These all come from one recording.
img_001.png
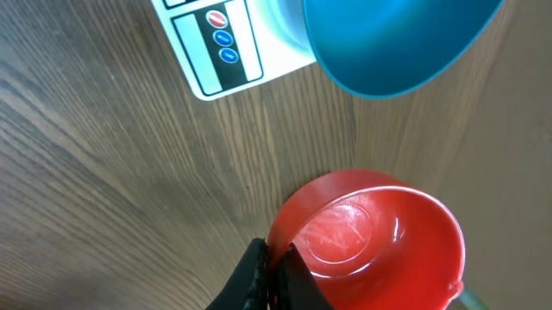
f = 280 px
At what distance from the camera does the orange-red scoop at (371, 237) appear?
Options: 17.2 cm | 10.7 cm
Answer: 10.7 cm
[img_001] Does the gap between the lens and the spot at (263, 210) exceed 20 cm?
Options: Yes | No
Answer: Yes
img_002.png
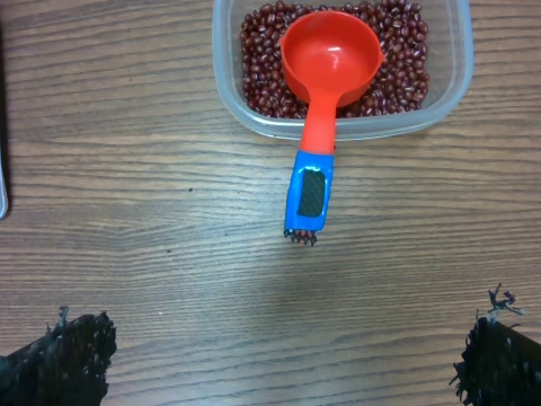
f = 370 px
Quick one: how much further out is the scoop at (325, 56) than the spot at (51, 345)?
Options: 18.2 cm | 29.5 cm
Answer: 18.2 cm
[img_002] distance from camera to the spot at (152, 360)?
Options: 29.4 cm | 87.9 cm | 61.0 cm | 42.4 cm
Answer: 29.4 cm
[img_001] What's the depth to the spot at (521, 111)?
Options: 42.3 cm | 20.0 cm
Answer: 42.3 cm
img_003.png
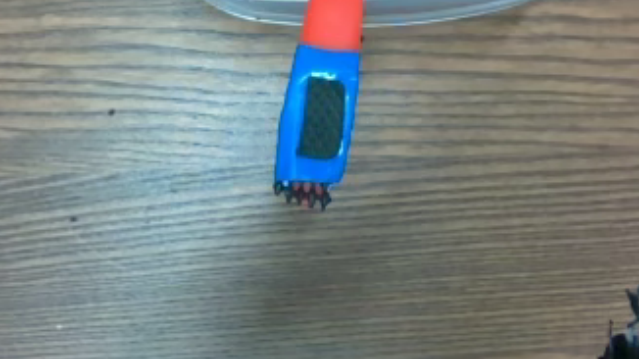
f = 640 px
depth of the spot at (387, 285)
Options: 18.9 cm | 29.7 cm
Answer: 29.7 cm
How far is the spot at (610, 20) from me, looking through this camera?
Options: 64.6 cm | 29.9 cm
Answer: 29.9 cm
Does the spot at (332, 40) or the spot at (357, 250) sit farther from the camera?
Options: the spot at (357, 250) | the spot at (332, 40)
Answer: the spot at (357, 250)
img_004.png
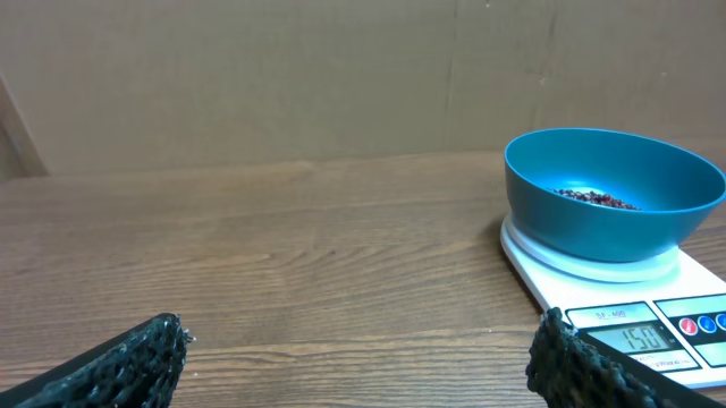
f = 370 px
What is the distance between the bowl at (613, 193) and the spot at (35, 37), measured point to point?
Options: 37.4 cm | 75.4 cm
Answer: 75.4 cm
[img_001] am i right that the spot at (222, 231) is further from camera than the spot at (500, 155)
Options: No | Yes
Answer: No
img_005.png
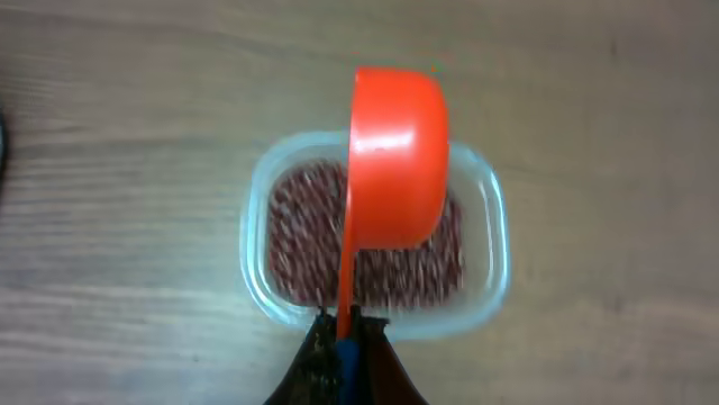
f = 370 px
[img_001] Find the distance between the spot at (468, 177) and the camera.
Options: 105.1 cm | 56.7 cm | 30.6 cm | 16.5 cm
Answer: 56.7 cm
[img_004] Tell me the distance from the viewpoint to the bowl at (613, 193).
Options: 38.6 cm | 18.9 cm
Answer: 38.6 cm
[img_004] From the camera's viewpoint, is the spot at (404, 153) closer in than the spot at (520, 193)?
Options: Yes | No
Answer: No
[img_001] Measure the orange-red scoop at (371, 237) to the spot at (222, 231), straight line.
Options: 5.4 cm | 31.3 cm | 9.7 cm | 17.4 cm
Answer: 31.3 cm
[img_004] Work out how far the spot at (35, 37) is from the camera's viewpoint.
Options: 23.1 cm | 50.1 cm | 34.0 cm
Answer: 50.1 cm
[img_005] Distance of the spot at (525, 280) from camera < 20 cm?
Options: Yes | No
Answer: No
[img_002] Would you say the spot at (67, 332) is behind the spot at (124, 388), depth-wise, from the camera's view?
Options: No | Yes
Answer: No
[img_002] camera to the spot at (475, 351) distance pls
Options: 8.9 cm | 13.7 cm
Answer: 8.9 cm
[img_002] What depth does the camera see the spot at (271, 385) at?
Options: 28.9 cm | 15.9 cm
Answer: 28.9 cm
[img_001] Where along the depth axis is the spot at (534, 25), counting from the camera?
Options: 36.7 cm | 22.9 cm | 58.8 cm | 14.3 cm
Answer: 36.7 cm
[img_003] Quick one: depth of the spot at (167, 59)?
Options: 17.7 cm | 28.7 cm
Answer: 28.7 cm
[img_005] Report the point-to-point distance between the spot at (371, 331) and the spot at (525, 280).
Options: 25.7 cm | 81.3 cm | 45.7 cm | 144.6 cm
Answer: 25.7 cm
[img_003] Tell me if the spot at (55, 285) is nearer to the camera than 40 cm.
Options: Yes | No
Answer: Yes
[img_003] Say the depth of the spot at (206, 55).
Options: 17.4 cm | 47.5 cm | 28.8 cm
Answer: 28.8 cm
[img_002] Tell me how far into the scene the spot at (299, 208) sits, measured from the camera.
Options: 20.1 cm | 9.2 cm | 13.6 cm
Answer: 20.1 cm
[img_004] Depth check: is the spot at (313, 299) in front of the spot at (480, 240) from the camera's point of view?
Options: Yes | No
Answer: Yes
